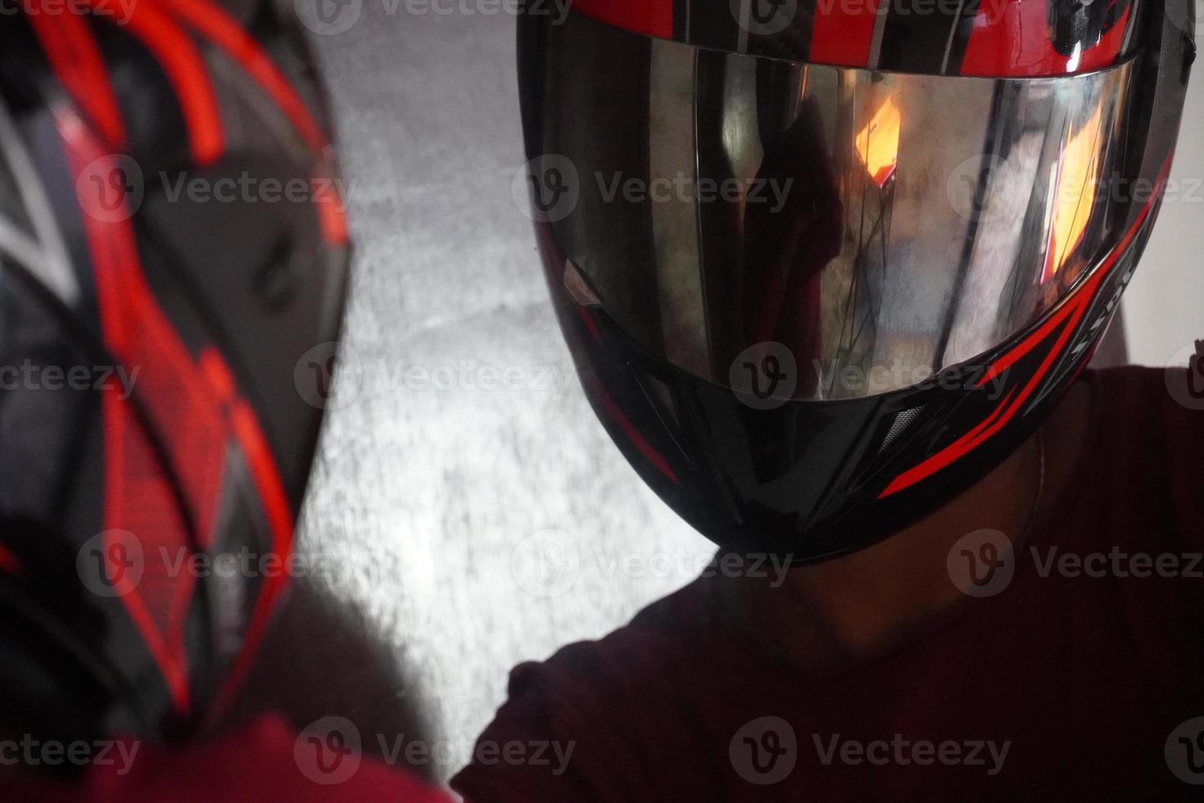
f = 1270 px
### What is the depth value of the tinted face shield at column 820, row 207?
About 46.8 cm.

